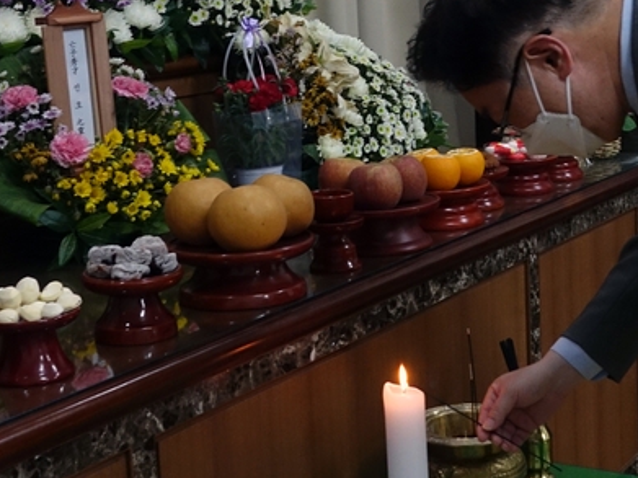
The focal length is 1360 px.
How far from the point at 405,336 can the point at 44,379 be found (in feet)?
1.99

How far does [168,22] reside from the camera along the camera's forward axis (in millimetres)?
2083

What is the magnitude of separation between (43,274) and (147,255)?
360 millimetres

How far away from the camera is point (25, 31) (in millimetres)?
1831

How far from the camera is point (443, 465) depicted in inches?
62.0

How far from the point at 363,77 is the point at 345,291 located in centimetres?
77

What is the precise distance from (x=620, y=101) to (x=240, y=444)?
0.53 meters

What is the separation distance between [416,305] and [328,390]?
0.23 meters

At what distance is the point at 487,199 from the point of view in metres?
2.02

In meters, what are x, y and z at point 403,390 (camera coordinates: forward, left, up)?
(1.46, -0.09, -0.16)

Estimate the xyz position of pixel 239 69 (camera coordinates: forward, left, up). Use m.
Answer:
(2.12, 0.12, 0.27)

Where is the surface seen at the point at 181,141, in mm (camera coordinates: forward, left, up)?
(1852, 186, 134)

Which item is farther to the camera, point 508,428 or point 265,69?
point 265,69

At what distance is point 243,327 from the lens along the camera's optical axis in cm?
142

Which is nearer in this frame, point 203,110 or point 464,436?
point 464,436

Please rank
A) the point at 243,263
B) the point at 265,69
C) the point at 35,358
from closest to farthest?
the point at 35,358 < the point at 243,263 < the point at 265,69

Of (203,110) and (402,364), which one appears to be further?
(203,110)

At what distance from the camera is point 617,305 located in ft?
5.49

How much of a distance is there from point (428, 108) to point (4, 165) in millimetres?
968

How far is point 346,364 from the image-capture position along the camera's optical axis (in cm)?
161

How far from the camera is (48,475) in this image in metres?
1.20

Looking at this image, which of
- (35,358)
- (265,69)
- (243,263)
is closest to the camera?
(35,358)

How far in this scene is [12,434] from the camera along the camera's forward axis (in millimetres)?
1132
